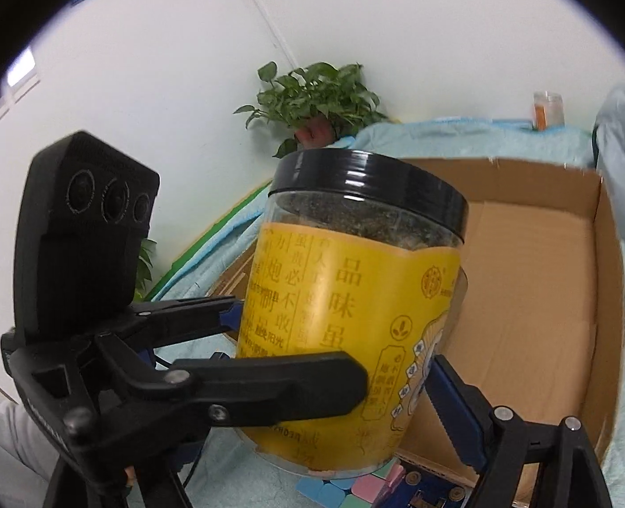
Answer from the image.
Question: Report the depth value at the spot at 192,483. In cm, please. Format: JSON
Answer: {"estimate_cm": 23.1}

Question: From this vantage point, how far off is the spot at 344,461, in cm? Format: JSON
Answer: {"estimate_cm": 7.7}

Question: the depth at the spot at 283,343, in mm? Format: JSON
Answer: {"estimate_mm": 84}

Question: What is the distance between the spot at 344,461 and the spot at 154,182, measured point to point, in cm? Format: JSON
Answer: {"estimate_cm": 14.9}

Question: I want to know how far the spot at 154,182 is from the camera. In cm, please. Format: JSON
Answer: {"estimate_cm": 11.7}

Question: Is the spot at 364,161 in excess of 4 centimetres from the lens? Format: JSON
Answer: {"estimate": true}

